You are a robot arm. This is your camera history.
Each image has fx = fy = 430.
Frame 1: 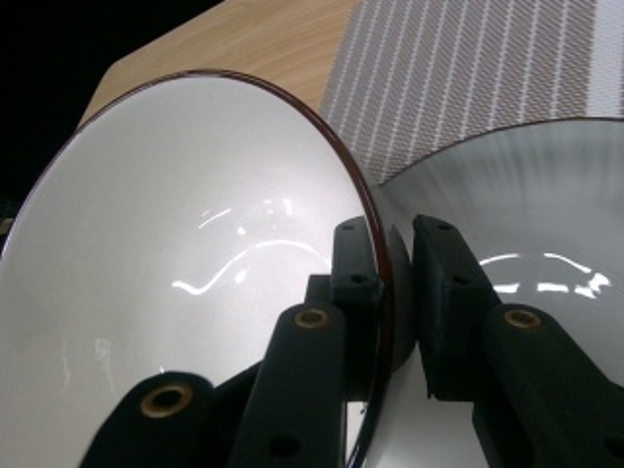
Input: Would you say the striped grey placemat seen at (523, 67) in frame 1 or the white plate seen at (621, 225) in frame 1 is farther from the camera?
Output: the striped grey placemat
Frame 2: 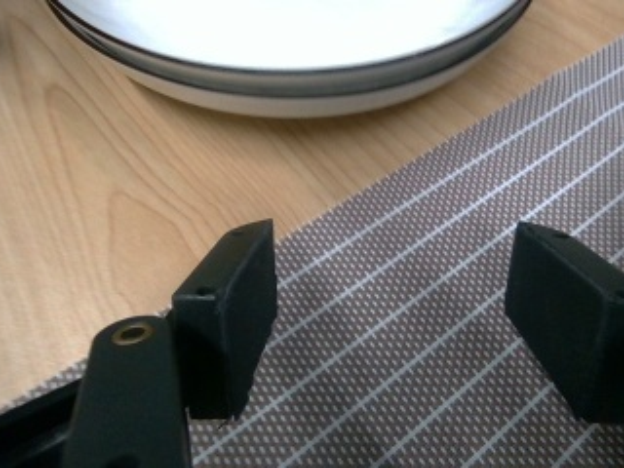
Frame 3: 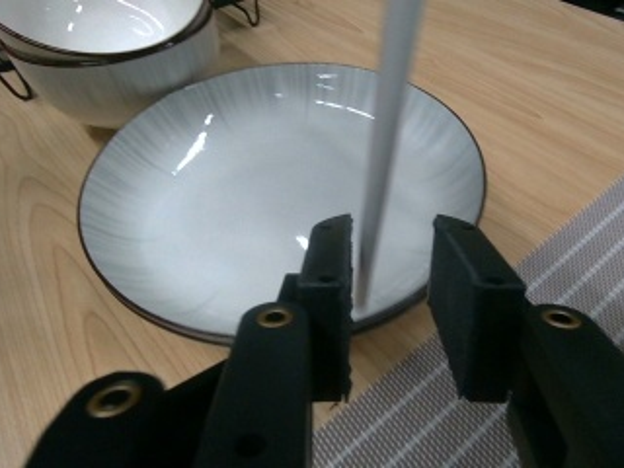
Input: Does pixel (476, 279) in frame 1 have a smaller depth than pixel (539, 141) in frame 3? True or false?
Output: true
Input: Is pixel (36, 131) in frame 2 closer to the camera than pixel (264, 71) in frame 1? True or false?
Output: true
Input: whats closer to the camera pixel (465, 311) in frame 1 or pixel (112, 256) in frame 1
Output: pixel (465, 311) in frame 1
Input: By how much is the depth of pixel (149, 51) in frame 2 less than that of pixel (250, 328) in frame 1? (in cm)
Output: 7.7 cm
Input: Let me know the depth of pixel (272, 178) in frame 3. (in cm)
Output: 23.1 cm
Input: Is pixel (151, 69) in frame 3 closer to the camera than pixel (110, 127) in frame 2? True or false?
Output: false
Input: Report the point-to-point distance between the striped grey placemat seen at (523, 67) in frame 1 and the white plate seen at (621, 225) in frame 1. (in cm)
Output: 9.2 cm
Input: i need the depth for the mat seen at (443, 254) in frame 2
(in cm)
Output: 12.3 cm
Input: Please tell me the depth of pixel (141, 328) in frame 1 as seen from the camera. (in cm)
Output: 20.0 cm
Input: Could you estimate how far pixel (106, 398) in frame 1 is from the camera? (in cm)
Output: 18.6 cm
